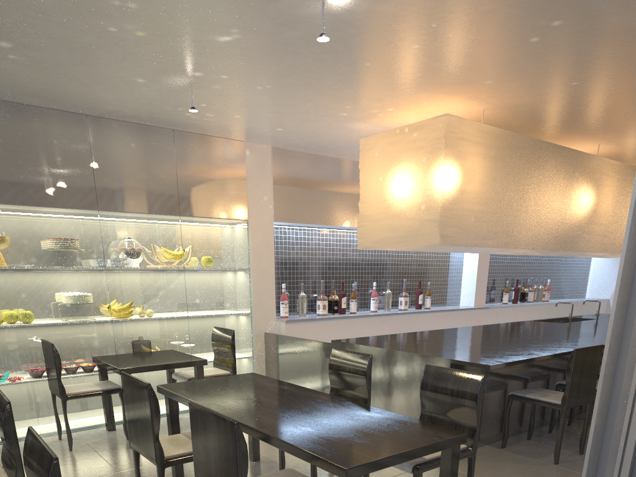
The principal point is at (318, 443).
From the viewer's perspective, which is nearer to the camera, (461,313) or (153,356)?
(153,356)

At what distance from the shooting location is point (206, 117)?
1.99 metres

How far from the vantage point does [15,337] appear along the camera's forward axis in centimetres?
199

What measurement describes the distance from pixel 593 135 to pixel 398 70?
4.07 feet

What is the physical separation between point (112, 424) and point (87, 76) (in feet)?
4.09

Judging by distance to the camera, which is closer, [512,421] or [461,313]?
[512,421]

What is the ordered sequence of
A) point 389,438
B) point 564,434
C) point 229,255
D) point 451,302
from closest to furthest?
point 389,438, point 564,434, point 229,255, point 451,302

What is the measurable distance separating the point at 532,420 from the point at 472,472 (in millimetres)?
867

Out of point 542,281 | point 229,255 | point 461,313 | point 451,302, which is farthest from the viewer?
point 542,281

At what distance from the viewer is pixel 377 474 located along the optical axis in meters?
1.75

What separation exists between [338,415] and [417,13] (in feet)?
3.12

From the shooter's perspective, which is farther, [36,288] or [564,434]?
[564,434]

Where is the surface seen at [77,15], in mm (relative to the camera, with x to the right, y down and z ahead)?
(-561, -1003, 1195)

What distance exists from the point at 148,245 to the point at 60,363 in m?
0.69

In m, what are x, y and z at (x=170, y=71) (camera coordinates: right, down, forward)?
(-0.44, -1.12, 1.53)

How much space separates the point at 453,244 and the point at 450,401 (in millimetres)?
847

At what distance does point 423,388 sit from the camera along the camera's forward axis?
4.67 ft

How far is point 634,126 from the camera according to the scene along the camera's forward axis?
6.91 feet

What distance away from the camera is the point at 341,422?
1208 mm

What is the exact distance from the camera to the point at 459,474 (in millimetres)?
1751

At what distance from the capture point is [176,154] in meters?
2.19

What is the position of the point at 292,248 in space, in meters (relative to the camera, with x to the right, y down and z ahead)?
(-0.14, -1.07, 2.80)

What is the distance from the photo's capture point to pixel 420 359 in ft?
6.16
